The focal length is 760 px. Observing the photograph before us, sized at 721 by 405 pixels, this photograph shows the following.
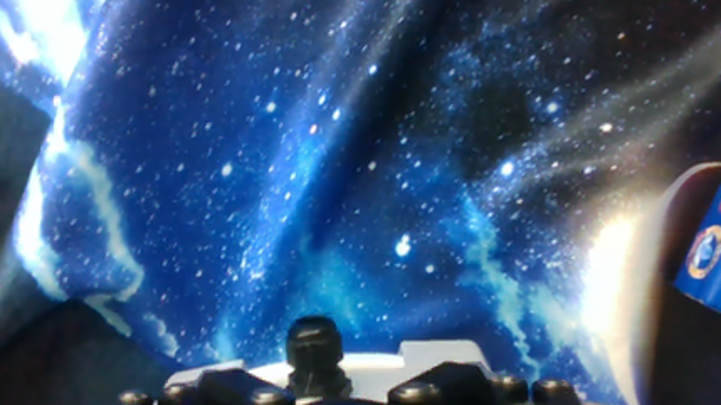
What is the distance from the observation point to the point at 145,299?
36.3cm

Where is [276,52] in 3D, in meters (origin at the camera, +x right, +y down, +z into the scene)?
(-0.041, -0.073, 0.368)

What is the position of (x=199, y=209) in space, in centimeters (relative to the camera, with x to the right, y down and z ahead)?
(-8.0, 0.3, 37.5)

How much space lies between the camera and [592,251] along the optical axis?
0.348 meters

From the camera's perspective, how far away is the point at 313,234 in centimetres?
37.1

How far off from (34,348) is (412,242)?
19.4 cm

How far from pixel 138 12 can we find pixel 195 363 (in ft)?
0.556

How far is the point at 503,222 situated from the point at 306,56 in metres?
0.124

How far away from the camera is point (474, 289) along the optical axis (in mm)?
366

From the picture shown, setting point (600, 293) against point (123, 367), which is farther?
point (123, 367)

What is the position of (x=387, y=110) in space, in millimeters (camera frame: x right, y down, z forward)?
(13, -44, 363)

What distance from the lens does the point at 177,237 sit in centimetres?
37.0

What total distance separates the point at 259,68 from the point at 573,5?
151 mm

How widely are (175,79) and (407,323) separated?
16.2 centimetres

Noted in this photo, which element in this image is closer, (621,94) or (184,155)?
(621,94)

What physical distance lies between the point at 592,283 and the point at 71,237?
0.777ft

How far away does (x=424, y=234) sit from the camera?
367mm

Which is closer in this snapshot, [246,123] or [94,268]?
[94,268]

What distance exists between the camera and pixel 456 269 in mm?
367

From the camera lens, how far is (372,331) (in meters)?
0.376

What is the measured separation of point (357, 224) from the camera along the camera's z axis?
14.63 inches
